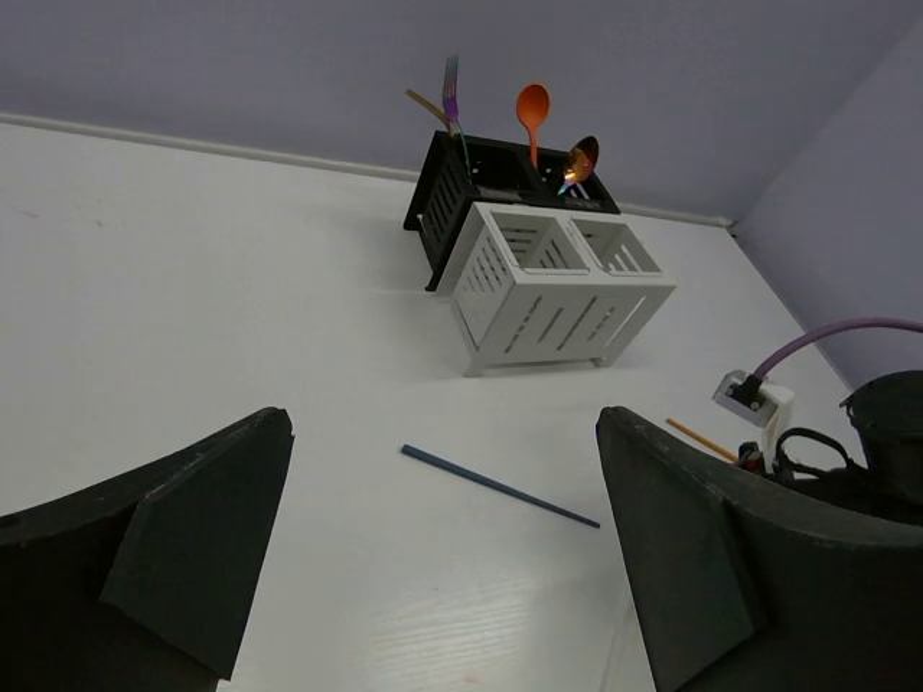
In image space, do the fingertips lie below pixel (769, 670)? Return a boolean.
False
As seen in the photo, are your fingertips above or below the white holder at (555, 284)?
Below
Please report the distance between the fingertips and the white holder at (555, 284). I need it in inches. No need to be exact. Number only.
14
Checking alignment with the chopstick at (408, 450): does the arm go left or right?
left
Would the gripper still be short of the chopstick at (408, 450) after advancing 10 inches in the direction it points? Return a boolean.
False
